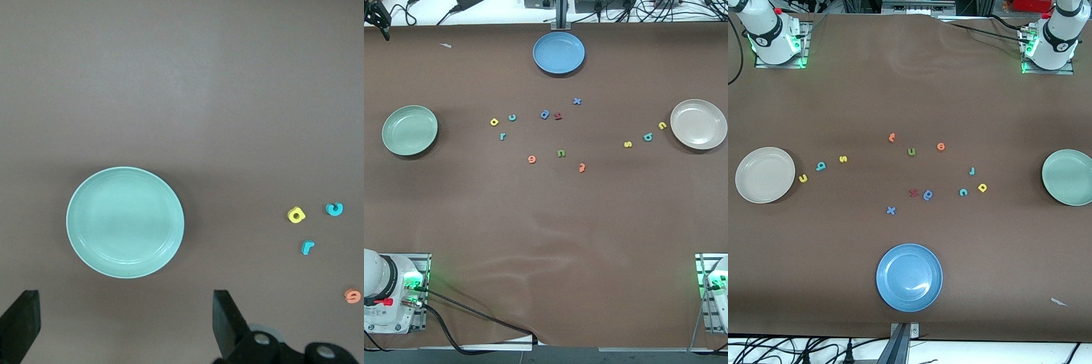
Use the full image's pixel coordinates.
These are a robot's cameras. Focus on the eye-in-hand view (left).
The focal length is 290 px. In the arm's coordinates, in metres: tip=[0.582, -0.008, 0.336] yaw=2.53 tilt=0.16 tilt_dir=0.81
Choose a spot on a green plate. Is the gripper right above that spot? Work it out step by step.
Green plate: pixel (125, 223)
Going straight down, the gripper lands at: (143, 174)
Error right in the image ≈ -0.034 m
Error up in the image ≈ -0.089 m
Image right, in the arm's axes = (cos(yaw), sin(yaw)) = (cos(2.53), sin(2.53)) = (-0.819, 0.574)
Image up, in the arm's axes = (-sin(yaw), cos(yaw)) = (-0.574, -0.819)
Move = error right * image right + error up * image up = -0.034 * (-0.819, 0.574) + (-0.089) * (-0.574, -0.819) = (0.079, 0.053) m
Goal = tip + move = (0.582, -0.008) + (0.079, 0.053) = (0.661, 0.045) m
Distance to move = sqrt(0.079^2 + 0.053^2) = 0.095 m
Lined up (within 0.02 m)? 0.095 >= 0.02, so no
